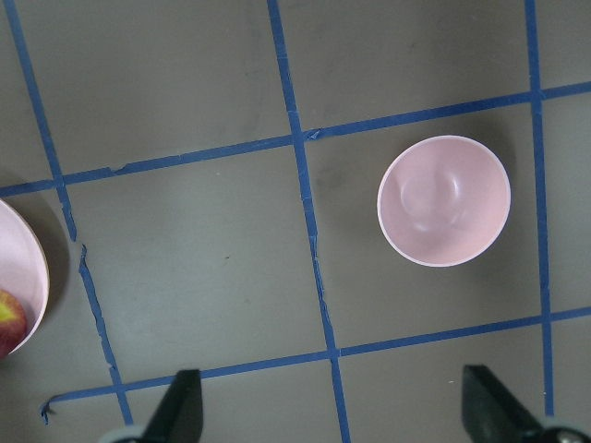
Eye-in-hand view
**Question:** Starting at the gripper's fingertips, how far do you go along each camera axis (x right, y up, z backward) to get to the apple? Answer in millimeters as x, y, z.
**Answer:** -294, -39, -263

